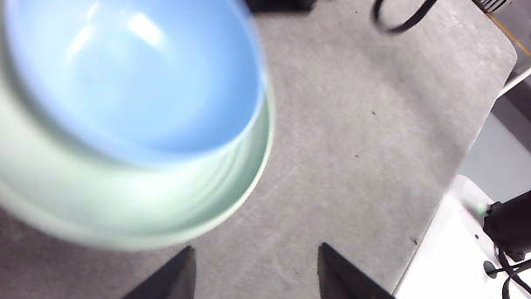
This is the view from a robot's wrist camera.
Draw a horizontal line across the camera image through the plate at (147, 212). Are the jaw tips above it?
No.
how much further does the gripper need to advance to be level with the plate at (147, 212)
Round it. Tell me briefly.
Close to 10 cm.
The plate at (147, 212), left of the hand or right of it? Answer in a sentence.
I'd say left.
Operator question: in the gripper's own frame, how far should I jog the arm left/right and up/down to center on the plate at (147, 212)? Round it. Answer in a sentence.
Move 6 cm left and 4 cm down.
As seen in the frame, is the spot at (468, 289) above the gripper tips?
No.
